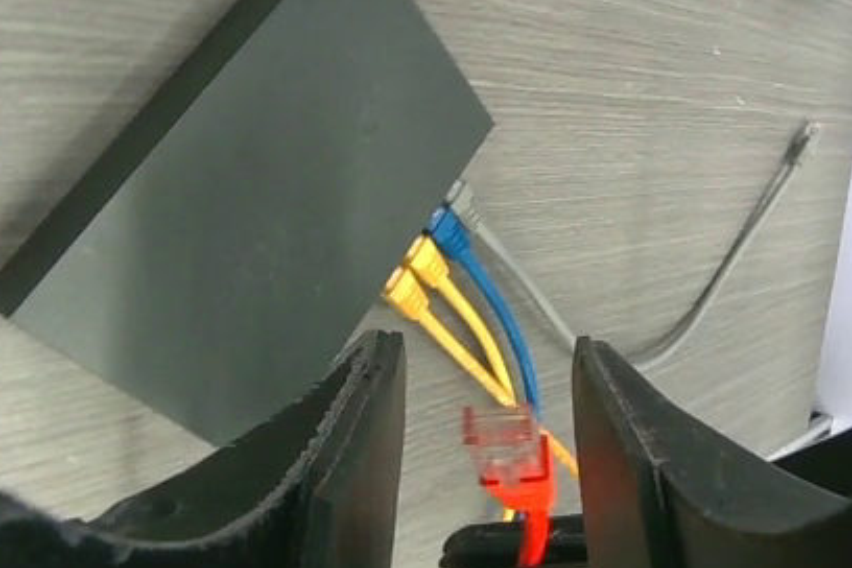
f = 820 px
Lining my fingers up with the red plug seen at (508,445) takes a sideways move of 4 millimeters to the right.
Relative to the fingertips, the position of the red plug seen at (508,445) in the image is lower.
